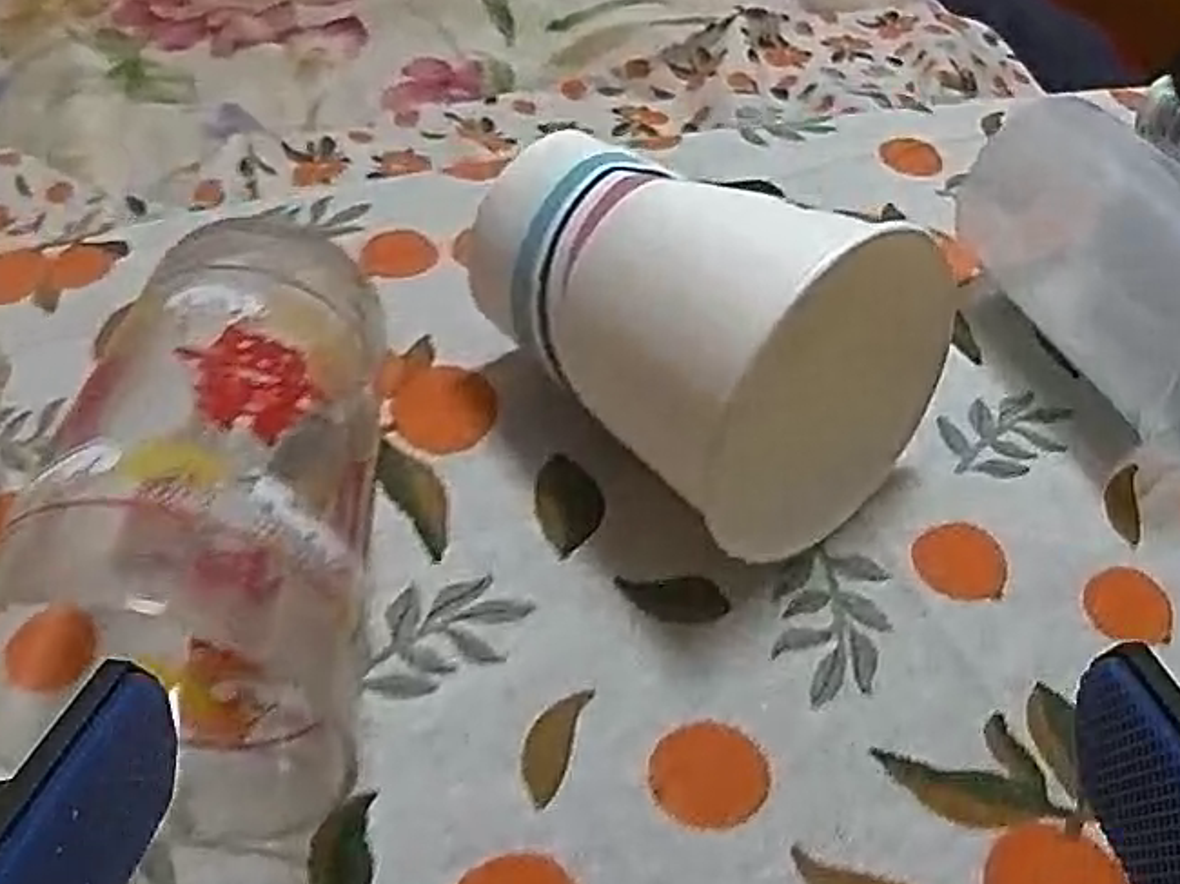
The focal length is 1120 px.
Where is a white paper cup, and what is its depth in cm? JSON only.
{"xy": [767, 347], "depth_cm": 18.0}
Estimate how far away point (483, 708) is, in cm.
19.3
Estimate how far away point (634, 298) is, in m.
0.20
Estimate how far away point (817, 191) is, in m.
0.32
